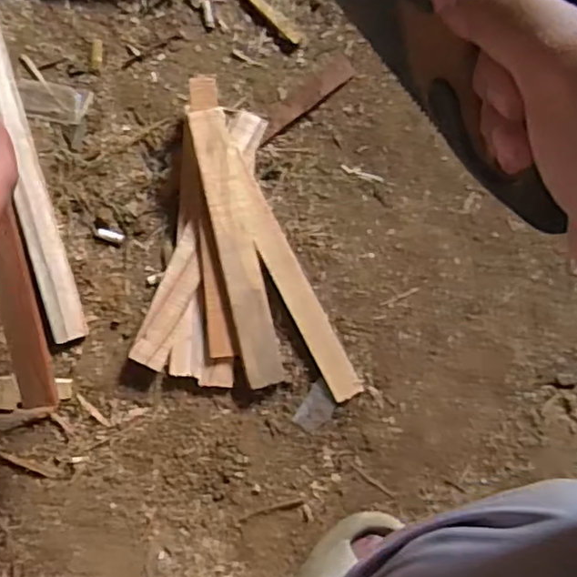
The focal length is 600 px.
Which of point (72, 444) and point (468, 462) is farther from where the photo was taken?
point (468, 462)

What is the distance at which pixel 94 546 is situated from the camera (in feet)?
2.036

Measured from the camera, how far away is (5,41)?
0.636 metres

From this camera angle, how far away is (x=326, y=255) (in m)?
0.677

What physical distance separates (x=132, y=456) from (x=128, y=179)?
0.301 m

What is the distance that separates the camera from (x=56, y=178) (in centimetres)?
63.4

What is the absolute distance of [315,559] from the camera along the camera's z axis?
25.25 inches

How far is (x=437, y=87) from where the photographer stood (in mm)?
292

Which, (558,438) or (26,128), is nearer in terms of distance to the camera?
(26,128)

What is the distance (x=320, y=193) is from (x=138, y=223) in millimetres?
206

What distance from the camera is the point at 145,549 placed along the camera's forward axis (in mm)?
628

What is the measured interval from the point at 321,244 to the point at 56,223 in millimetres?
293

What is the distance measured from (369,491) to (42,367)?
1.202ft

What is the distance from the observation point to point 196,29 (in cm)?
66.5

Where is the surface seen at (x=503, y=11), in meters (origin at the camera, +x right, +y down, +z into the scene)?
(0.067, -0.088, 0.199)

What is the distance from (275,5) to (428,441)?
512mm

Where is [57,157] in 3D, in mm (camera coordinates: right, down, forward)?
(-259, -146, 637)

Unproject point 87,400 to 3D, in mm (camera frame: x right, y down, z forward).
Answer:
(-217, 120, 625)

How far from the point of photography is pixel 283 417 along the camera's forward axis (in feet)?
2.161

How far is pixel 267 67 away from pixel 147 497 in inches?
19.21
